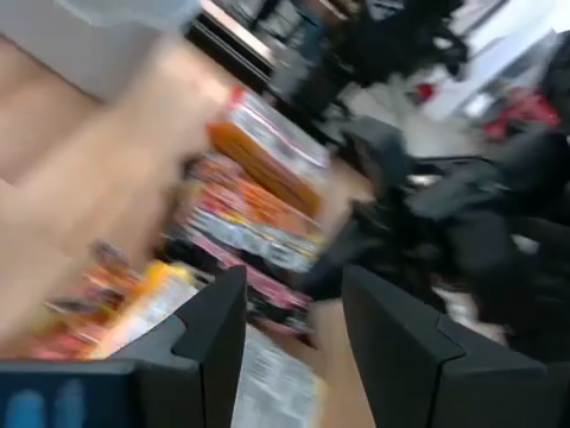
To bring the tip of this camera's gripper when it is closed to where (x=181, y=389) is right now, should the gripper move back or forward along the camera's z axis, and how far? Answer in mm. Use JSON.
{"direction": "back", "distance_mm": 65}

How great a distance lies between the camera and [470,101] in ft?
16.942

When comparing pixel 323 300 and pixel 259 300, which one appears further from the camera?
pixel 323 300

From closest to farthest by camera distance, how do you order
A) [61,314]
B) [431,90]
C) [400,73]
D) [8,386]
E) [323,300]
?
[8,386] → [61,314] → [323,300] → [400,73] → [431,90]

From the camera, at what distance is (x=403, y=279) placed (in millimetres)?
253

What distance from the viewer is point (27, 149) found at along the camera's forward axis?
235mm

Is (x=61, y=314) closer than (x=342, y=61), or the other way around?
(x=61, y=314)

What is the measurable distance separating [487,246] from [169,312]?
0.178m

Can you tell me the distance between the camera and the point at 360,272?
0.101m

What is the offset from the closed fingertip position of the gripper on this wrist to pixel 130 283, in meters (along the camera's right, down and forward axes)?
(-0.082, 0.015, 0.078)

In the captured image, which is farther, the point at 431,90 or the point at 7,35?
the point at 431,90

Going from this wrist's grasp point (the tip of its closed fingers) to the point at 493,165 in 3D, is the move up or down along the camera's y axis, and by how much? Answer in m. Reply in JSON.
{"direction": "up", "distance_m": 0.052}

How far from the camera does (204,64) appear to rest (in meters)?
0.464

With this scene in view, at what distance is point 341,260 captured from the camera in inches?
10.24

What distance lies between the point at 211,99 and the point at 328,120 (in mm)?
172

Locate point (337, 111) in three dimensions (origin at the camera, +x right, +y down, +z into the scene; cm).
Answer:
(7.2, -14.2, 53.6)

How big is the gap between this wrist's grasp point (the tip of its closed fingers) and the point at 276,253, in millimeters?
168

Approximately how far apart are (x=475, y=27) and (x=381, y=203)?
5682mm

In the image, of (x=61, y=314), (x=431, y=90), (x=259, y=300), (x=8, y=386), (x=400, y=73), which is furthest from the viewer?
(x=431, y=90)

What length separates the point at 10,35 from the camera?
0.903ft

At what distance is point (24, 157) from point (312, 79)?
35.8 centimetres

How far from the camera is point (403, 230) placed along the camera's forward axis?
247 millimetres

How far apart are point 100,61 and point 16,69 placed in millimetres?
59

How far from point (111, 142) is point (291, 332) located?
0.195 metres

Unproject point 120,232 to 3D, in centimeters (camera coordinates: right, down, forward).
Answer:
(-10.7, 1.2, 24.4)

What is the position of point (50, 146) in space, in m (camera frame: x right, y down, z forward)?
(-0.157, -0.045, 0.248)

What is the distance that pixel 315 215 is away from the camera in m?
0.385
